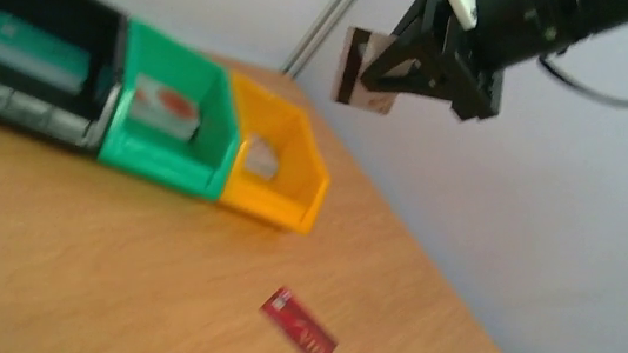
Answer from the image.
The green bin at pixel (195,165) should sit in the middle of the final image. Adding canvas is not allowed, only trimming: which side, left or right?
right

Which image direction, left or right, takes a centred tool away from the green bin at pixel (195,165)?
right

